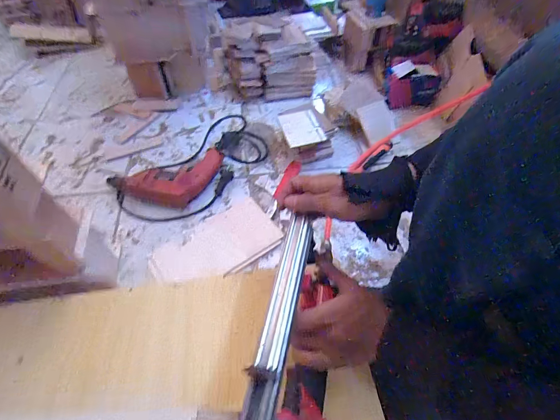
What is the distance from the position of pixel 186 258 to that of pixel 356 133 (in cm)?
55.8

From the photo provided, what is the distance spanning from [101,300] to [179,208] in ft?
0.965

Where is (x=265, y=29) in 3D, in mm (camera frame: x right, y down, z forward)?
(-39, -502, 881)

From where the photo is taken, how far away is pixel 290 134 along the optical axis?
2.446 feet

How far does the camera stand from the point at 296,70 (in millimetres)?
929

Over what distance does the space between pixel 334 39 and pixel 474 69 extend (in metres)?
0.447

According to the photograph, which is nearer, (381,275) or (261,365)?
(261,365)

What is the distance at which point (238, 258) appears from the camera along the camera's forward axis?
63.6 centimetres

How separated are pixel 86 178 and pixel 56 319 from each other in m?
0.439

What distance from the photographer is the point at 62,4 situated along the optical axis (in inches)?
46.64

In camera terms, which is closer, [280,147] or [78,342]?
[78,342]

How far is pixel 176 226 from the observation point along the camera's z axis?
69.2 cm

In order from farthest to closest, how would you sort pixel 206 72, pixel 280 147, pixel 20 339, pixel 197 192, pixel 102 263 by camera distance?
1. pixel 206 72
2. pixel 280 147
3. pixel 197 192
4. pixel 102 263
5. pixel 20 339

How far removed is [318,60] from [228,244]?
702 millimetres

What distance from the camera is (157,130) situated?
87.9cm

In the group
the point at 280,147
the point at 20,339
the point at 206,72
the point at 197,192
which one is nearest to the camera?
the point at 20,339

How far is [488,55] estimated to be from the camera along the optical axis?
0.819m

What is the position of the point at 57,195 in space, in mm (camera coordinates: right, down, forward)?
(-526, -33, 750)

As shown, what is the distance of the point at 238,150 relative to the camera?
31.77 inches

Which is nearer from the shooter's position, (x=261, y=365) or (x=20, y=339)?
(x=261, y=365)

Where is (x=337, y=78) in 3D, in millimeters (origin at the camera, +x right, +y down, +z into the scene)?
(187, -427, 1027)

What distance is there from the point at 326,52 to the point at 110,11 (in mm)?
646

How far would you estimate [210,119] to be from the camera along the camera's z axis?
2.994ft
